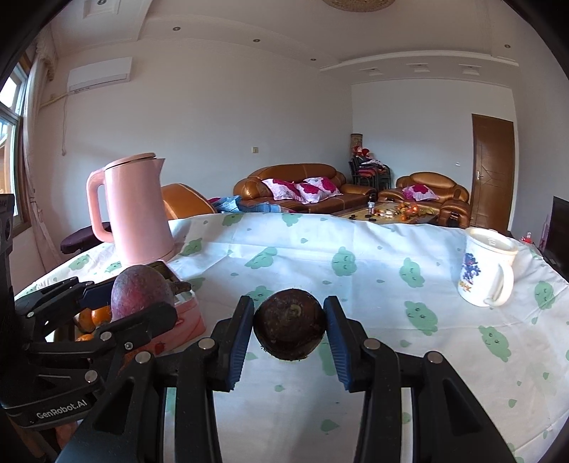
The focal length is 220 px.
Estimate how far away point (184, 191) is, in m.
1.378
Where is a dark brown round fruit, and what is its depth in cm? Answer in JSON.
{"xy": [290, 329], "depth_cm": 10.5}
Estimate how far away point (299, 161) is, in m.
3.389
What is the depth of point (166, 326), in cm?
11.2
